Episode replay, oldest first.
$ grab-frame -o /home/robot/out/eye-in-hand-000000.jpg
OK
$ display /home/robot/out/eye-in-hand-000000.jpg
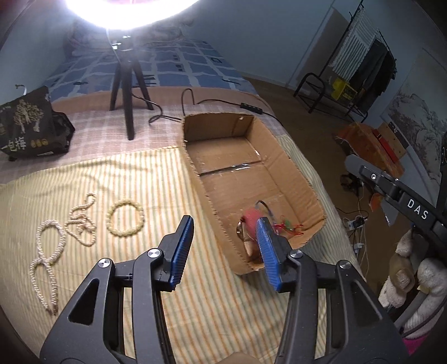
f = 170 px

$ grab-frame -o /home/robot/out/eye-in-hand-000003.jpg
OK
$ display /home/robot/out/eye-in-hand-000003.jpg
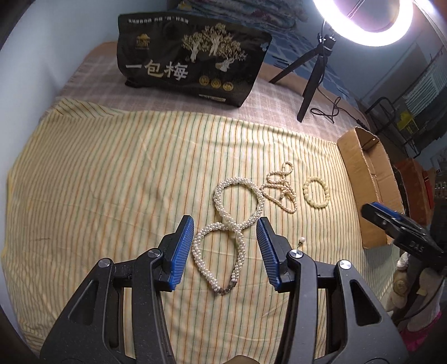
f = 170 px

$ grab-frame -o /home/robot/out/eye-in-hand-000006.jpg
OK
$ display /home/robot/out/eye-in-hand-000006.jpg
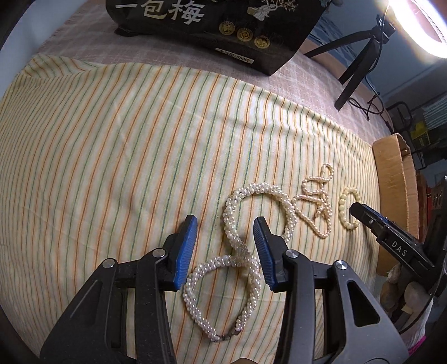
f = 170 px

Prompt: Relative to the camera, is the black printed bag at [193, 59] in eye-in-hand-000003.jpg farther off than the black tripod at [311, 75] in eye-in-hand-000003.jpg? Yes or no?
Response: no

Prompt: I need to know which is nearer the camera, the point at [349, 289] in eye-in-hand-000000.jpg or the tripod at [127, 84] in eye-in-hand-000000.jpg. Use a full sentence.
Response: Between the point at [349, 289] in eye-in-hand-000000.jpg and the tripod at [127, 84] in eye-in-hand-000000.jpg, the one more in the foreground is the point at [349, 289] in eye-in-hand-000000.jpg.

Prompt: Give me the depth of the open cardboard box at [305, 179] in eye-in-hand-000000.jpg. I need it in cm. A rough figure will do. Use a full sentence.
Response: By my estimate, the open cardboard box at [305, 179] in eye-in-hand-000000.jpg is 28 cm from the camera.

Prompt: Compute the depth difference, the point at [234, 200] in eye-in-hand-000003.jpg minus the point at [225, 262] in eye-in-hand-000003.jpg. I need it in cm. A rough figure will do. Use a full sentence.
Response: The additional distance from the camera to the point at [234, 200] in eye-in-hand-000003.jpg, beyond the point at [225, 262] in eye-in-hand-000003.jpg, is 3 cm.

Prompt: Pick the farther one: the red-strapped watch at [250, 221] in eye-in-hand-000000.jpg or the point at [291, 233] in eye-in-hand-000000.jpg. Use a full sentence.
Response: Of the red-strapped watch at [250, 221] in eye-in-hand-000000.jpg and the point at [291, 233] in eye-in-hand-000000.jpg, the more distant from the viewpoint is the point at [291, 233] in eye-in-hand-000000.jpg.

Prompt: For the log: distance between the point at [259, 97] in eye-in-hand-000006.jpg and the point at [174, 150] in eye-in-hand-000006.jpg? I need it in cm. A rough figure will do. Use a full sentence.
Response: From the point at [259, 97] in eye-in-hand-000006.jpg to the point at [174, 150] in eye-in-hand-000006.jpg it is 10 cm.

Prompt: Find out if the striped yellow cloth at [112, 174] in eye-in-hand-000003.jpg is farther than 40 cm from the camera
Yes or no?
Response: no

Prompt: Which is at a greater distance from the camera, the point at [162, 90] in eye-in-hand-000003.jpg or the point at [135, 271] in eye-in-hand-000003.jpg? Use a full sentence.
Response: Out of the point at [162, 90] in eye-in-hand-000003.jpg and the point at [135, 271] in eye-in-hand-000003.jpg, the one further from the camera is the point at [162, 90] in eye-in-hand-000003.jpg.

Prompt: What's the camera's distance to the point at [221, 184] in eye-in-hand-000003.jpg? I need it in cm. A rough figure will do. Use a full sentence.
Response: The picture puts the point at [221, 184] in eye-in-hand-000003.jpg at a depth of 22 cm.

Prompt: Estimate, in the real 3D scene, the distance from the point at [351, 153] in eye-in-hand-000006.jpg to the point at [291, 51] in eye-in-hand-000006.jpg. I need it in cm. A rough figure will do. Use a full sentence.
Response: The direct distance between the point at [351, 153] in eye-in-hand-000006.jpg and the point at [291, 51] in eye-in-hand-000006.jpg works out to 16 cm.

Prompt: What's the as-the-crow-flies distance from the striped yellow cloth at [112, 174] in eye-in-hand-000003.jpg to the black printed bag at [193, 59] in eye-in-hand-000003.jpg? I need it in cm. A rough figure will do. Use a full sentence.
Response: A straight line from the striped yellow cloth at [112, 174] in eye-in-hand-000003.jpg to the black printed bag at [193, 59] in eye-in-hand-000003.jpg would be 20 cm long.

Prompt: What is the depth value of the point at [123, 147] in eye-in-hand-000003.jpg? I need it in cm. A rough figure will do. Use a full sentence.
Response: Measured from the camera, the point at [123, 147] in eye-in-hand-000003.jpg is 20 cm away.

